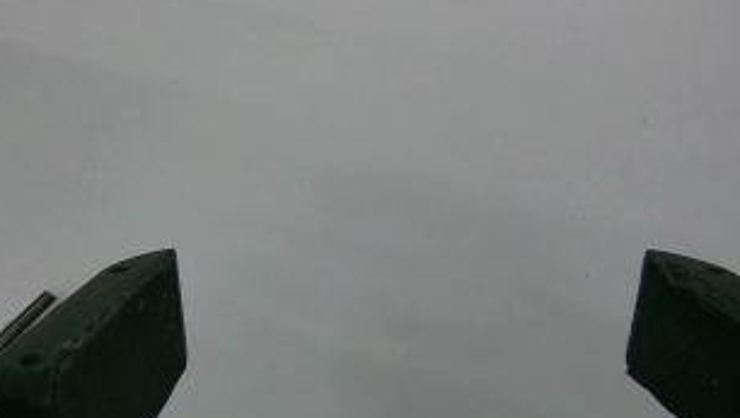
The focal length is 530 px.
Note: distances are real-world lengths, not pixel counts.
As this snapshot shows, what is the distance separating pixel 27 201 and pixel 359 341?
121 mm

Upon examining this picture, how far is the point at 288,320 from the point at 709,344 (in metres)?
0.11

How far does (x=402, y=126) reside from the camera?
0.690 ft

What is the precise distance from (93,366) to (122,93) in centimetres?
17.3

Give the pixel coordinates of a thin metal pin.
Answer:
[1,341]

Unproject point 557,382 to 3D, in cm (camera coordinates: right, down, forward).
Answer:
(5.3, 4.9, 14.6)

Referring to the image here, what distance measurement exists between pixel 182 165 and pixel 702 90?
0.23 m

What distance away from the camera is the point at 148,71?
0.728ft

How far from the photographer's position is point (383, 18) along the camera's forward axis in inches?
10.22

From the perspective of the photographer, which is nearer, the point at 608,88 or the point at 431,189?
the point at 431,189

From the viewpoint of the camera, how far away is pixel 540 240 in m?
0.18

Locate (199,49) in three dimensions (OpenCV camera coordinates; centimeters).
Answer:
(-7.5, -7.0, 23.4)

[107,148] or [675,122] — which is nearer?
[107,148]

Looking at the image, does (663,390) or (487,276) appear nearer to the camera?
(663,390)

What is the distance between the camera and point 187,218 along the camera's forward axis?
0.570ft

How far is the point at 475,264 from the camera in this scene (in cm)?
17.0

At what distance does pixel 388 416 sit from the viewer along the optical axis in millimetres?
136

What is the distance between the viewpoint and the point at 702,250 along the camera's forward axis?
7.13 inches
